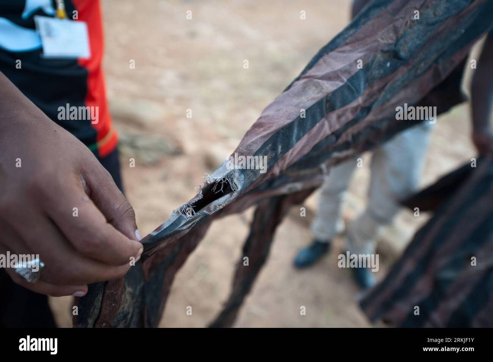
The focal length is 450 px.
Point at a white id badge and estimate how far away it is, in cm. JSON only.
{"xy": [62, 38], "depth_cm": 73.0}
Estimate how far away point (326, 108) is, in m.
0.611
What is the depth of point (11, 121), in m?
0.443
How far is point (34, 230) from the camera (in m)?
0.420
